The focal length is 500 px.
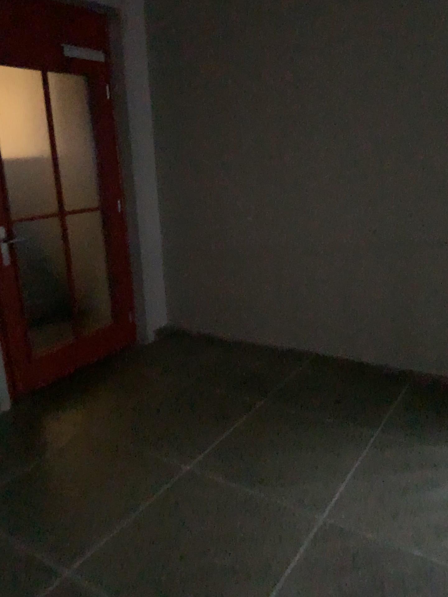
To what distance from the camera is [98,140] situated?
3699 mm

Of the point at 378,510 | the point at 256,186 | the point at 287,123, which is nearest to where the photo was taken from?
the point at 378,510

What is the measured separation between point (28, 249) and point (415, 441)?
2455mm

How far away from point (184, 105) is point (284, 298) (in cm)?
157

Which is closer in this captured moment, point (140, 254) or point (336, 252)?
point (336, 252)

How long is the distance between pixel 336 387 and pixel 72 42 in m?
2.76

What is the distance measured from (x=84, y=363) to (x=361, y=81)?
2.59 meters

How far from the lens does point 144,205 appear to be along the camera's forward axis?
3.93 metres

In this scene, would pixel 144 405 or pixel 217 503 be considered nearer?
pixel 217 503

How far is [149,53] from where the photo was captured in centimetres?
364

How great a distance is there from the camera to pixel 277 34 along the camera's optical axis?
10.2ft

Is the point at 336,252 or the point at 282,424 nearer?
the point at 282,424

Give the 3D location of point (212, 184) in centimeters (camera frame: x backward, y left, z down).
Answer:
(-364, 8, -79)

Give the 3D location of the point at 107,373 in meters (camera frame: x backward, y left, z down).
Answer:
(-3.48, 0.81, 0.57)

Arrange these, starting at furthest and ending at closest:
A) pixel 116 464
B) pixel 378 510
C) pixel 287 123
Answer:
pixel 287 123 → pixel 116 464 → pixel 378 510

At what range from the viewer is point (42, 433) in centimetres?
271

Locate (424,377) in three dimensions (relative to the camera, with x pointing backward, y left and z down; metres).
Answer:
(-3.11, -1.26, 0.54)

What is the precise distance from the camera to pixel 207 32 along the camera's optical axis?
3.37m

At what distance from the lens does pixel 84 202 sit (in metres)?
3.81

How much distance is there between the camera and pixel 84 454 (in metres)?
2.50

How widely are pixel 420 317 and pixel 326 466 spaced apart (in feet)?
4.00

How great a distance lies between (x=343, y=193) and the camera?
10.2ft

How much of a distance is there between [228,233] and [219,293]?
1.60 feet
